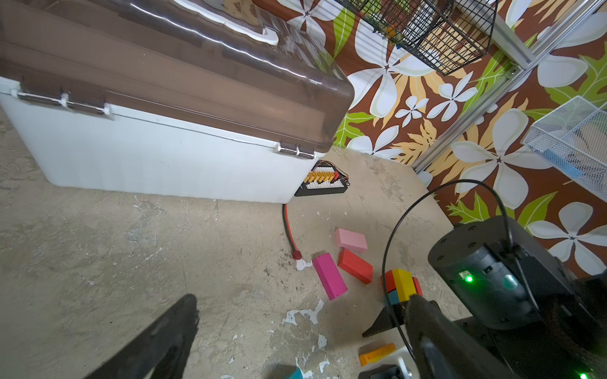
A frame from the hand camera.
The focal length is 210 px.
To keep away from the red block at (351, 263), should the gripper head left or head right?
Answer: left
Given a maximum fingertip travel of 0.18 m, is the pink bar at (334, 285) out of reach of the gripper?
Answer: yes
